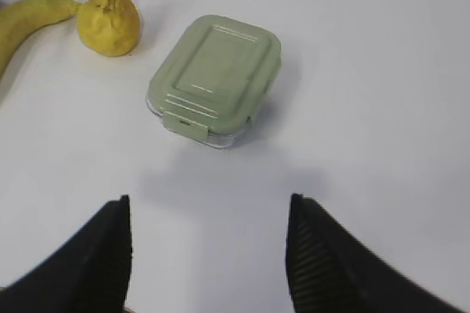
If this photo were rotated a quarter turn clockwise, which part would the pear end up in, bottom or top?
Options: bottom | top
top
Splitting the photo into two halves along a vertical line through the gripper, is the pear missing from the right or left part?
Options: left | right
right
